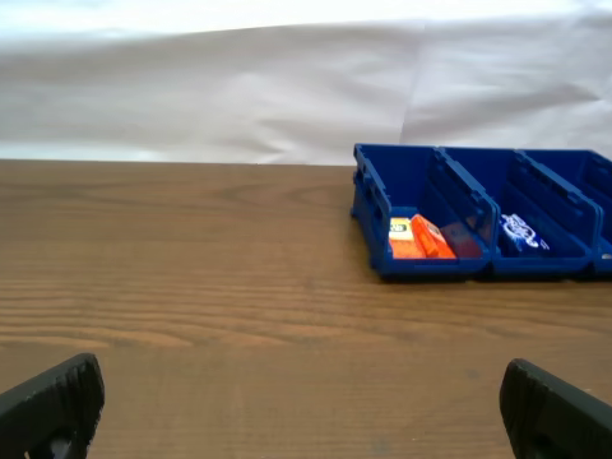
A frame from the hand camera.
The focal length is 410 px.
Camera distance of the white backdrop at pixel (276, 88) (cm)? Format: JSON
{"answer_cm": 56.5}
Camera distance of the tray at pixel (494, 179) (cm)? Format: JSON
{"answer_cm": 51.8}
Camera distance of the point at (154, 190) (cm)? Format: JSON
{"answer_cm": 53.3}
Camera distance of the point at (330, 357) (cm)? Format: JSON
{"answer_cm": 32.0}
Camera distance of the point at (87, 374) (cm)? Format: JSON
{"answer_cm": 9.2}
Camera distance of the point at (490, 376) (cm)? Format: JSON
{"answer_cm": 31.3}
